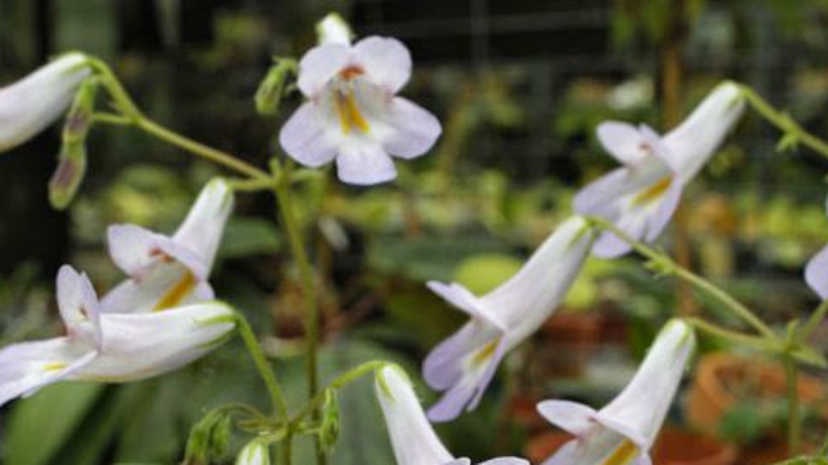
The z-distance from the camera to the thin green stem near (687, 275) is 40.4cm.
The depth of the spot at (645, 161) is 43.2cm.
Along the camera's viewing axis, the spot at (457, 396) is 38.8cm out.
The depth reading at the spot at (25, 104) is 41.4cm.
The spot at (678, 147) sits 43.2cm from the camera.
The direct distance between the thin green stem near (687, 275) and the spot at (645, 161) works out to 3.7cm.
